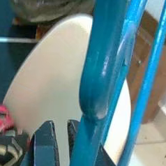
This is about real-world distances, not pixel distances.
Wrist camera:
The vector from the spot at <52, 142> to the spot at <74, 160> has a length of 0.016 meters.
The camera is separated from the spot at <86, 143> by 0.071 meters.
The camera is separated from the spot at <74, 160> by 0.072 meters.
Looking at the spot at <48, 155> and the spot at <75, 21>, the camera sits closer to the spot at <48, 155>.
